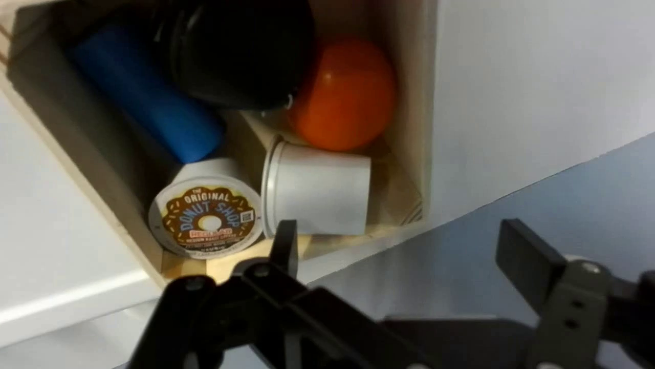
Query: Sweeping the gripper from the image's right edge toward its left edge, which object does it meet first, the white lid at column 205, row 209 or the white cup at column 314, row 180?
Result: the white cup
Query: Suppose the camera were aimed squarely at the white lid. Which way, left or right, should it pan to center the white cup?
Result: right
